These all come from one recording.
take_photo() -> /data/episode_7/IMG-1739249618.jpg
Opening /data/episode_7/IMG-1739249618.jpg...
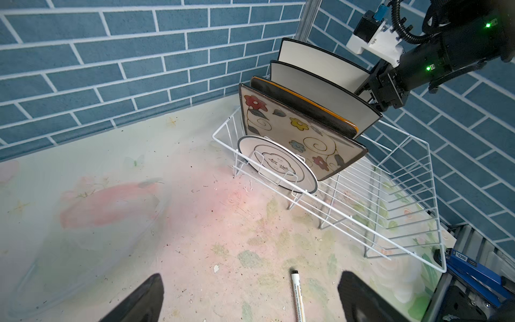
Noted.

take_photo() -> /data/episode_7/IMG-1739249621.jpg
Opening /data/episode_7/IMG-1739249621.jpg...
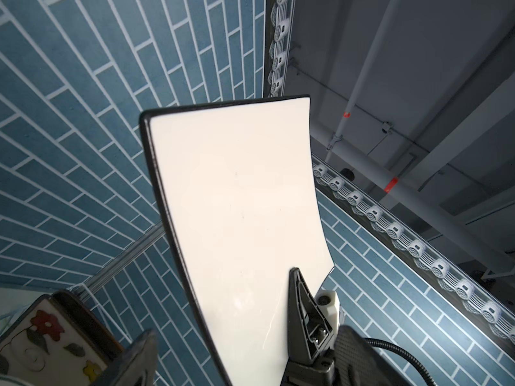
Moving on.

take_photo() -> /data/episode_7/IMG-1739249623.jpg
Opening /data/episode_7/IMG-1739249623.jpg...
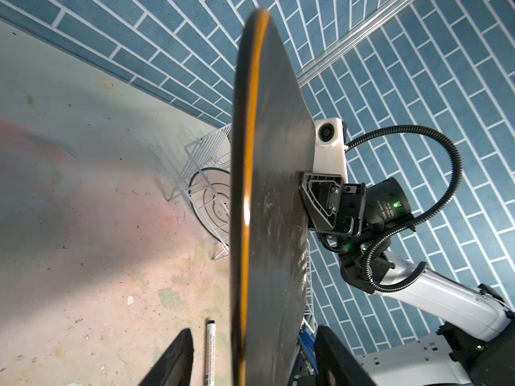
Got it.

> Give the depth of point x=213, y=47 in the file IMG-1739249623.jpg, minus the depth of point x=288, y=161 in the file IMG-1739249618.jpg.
0.202 m
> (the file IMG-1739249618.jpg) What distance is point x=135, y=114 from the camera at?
0.489 m
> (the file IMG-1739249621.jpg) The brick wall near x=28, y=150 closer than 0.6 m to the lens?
yes
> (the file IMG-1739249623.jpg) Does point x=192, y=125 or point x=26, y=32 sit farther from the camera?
point x=192, y=125
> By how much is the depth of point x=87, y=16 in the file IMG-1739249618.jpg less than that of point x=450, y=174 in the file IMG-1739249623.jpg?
0.318 m
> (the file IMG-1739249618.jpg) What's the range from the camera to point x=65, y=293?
0.280 m
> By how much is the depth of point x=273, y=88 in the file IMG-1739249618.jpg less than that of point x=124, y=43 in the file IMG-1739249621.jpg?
0.098 m
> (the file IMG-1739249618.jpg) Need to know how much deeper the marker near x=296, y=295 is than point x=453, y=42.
0.098 m
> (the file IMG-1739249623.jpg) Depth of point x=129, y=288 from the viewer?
0.288 m
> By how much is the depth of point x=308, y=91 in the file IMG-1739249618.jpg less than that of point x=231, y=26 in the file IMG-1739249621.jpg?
0.199 m
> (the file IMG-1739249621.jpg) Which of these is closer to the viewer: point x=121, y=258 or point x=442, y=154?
point x=121, y=258
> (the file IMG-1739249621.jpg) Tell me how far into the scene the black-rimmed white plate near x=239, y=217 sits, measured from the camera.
0.146 m
